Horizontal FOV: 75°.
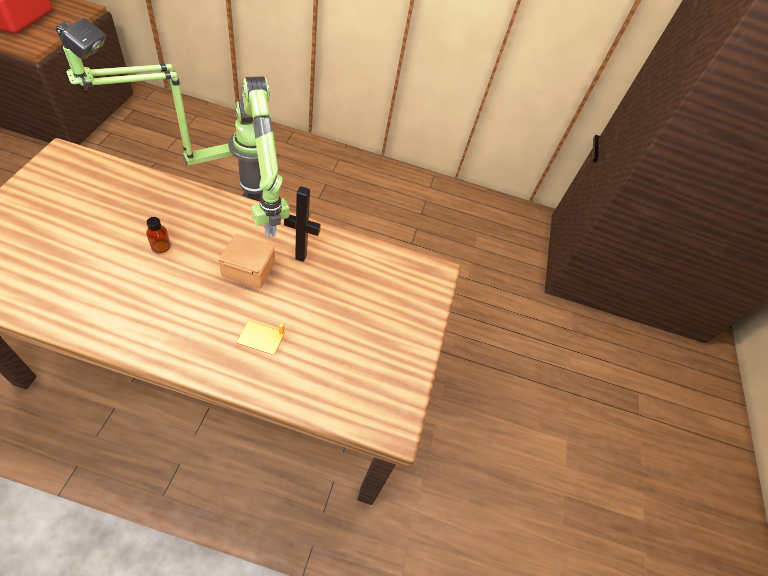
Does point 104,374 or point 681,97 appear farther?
point 104,374

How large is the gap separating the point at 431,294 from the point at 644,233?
124.9 centimetres

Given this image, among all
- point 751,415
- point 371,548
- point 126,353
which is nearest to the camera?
point 126,353

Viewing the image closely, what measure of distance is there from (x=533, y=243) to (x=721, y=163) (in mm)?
1211

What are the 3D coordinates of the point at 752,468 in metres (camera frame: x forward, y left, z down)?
(2.485, -1.818, 0.890)

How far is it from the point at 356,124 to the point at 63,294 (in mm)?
2162

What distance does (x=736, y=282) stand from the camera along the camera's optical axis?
2.494m

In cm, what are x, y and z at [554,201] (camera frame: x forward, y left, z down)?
(333.3, -112.8, -57.2)

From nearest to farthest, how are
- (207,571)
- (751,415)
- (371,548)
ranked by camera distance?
(207,571), (371,548), (751,415)

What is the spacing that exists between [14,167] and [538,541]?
3.350m

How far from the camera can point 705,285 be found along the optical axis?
2.561 meters

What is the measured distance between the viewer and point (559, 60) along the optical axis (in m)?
2.636

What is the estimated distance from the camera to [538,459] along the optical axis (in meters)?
2.342

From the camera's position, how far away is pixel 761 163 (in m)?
2.004

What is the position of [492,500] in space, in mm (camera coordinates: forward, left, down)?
(2201, -474, 928)

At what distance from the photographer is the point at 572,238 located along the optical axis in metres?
2.717

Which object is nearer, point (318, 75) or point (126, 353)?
point (126, 353)

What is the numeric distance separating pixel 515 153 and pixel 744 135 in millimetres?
1347

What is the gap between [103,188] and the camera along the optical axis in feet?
6.222

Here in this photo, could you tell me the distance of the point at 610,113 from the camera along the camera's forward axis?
2.780 m

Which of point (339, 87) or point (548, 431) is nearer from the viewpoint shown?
point (548, 431)

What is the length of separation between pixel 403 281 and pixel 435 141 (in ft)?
5.442

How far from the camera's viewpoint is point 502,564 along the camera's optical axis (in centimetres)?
205.9
